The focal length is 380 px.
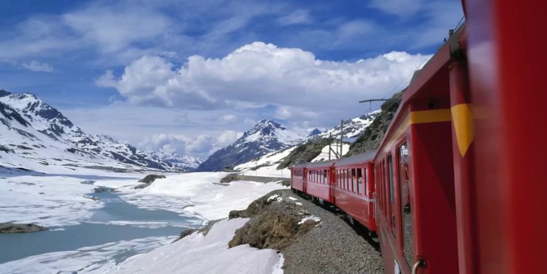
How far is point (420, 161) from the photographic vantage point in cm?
351

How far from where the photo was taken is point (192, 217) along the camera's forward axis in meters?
54.9

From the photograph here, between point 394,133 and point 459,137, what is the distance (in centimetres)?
307

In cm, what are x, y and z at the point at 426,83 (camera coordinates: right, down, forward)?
(118, -41, 291)

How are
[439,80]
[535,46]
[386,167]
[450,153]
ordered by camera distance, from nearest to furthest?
[535,46] → [439,80] → [450,153] → [386,167]

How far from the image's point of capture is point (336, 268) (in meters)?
10.5

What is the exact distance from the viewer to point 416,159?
3553 millimetres

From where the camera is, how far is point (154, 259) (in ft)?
82.8

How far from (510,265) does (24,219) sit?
64.5 m

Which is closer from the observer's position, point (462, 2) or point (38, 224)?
point (462, 2)

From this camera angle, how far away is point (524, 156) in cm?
147

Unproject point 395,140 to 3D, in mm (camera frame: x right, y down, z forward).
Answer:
(1603, 44, 4973)

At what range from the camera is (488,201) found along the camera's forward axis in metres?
1.76

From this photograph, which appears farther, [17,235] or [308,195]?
[17,235]

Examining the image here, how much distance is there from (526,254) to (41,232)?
5059 centimetres

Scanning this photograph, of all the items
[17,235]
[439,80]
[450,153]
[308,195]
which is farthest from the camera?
[17,235]

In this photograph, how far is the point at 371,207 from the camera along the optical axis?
1117 centimetres

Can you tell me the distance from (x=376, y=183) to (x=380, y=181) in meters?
1.02

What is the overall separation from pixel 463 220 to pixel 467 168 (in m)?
0.29

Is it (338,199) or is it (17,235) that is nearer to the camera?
(338,199)

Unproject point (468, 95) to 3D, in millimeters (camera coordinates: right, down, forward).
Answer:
(1052, -225, 2041)

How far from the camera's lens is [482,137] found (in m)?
1.79

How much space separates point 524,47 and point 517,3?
18cm
